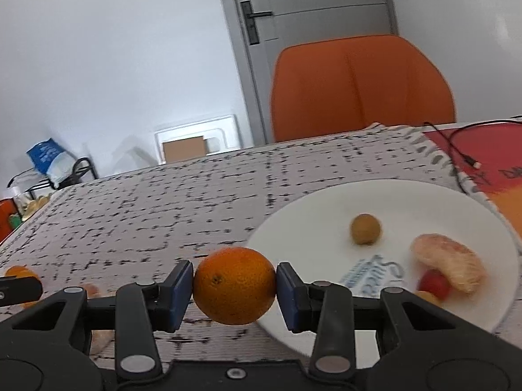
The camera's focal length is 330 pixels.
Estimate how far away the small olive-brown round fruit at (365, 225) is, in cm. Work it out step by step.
True span ≈ 2.6 cm
Opposite edges: (365, 213), (365, 245)
Apparent span = 245 - 213 = 32 px
Distance = focal length · true span / apparent span = 330 · 2.6 / 32 = 26.8 cm
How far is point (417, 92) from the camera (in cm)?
72.0
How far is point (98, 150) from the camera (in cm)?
192.7
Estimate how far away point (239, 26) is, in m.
1.56
